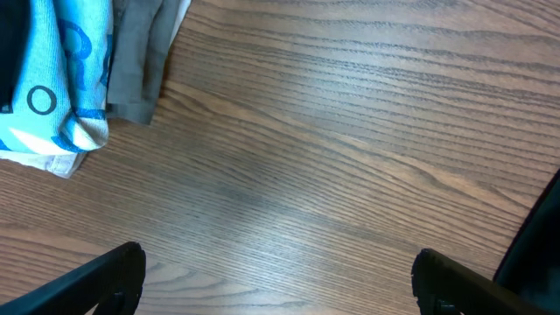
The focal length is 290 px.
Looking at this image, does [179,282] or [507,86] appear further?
[179,282]

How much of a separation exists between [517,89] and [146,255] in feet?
1.13

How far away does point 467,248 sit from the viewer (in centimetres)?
26.0

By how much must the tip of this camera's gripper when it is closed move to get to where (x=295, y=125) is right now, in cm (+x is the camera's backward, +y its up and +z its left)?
(-13.2, 6.0, -1.2)

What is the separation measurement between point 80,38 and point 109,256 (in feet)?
0.40

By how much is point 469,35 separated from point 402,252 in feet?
0.62

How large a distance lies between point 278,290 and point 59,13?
26.1 centimetres

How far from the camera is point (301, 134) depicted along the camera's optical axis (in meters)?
0.23

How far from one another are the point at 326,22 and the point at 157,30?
11.7 centimetres

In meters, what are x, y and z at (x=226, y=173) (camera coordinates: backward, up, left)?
(-0.238, -0.013, 0.046)

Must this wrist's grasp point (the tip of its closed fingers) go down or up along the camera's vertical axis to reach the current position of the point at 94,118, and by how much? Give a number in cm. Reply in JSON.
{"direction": "up", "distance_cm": 5.7}

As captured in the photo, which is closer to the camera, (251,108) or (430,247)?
(251,108)

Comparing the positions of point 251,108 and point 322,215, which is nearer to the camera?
point 251,108

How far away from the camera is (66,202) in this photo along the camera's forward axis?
0.24 m

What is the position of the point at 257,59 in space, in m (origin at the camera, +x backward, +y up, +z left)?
(-0.214, 0.075, 0.018)

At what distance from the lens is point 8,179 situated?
0.784ft

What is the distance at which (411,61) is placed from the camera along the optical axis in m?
0.21

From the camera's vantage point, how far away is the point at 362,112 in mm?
225

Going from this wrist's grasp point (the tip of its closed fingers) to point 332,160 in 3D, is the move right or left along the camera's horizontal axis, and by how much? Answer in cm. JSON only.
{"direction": "right", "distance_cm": 4.3}

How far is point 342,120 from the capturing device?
0.744ft

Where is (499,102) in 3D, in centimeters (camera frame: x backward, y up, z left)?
(-22.4, 4.4, -17.4)

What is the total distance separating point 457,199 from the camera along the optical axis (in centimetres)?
24.7

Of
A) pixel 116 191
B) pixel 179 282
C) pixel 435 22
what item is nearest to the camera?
pixel 435 22

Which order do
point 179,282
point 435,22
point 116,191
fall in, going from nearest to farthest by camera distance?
point 435,22 < point 116,191 < point 179,282

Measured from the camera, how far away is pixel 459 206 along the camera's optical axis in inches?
9.79

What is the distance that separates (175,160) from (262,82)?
0.10 meters

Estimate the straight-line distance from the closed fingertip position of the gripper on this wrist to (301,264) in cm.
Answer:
18.1
